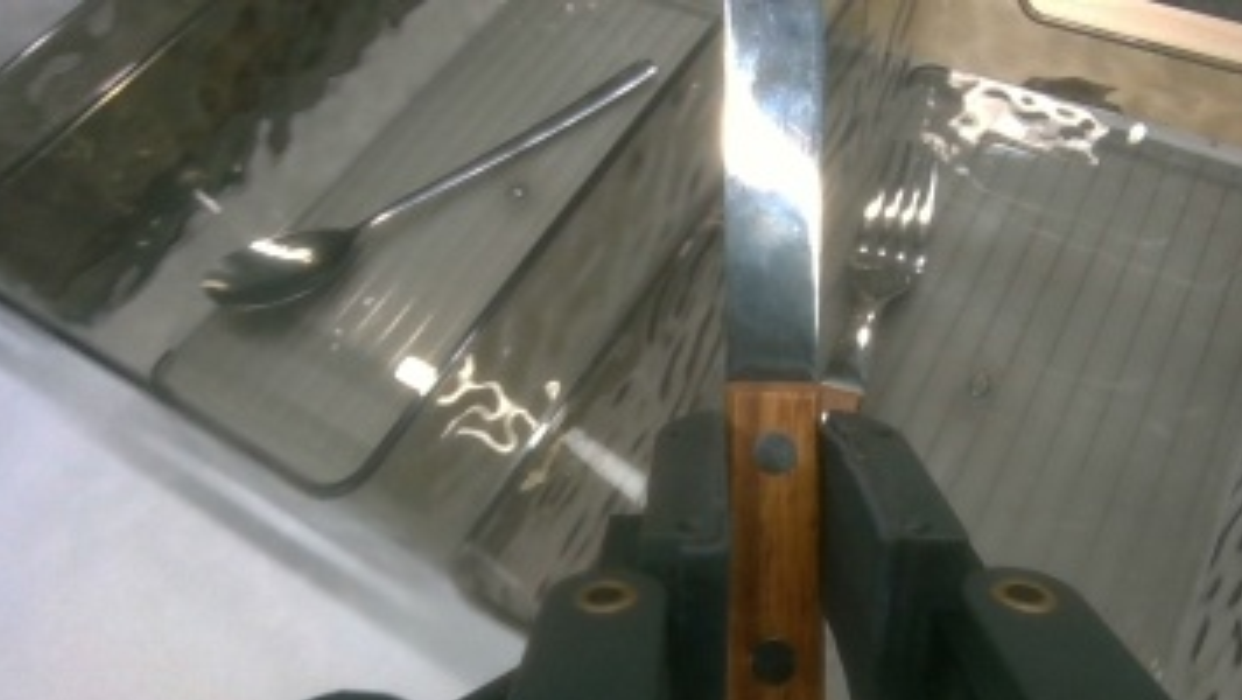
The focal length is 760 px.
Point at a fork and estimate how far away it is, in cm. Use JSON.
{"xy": [890, 257], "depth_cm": 26.1}
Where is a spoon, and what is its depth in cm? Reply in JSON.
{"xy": [292, 264], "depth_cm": 26.2}
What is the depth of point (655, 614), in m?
0.066
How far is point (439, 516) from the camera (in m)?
0.192
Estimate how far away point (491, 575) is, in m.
0.220
